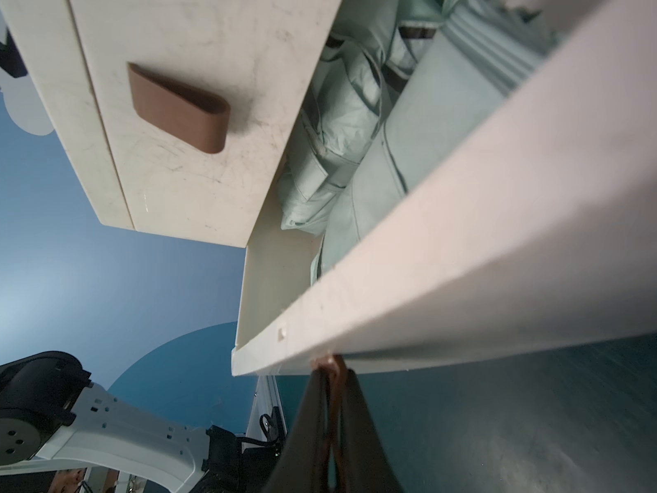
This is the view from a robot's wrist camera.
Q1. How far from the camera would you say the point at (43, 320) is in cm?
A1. 59.7 centimeters

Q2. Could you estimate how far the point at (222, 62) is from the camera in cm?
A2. 9.6 centimeters

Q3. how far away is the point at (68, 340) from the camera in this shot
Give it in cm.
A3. 62.5 centimeters

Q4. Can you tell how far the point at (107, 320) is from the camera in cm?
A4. 64.3 centimeters

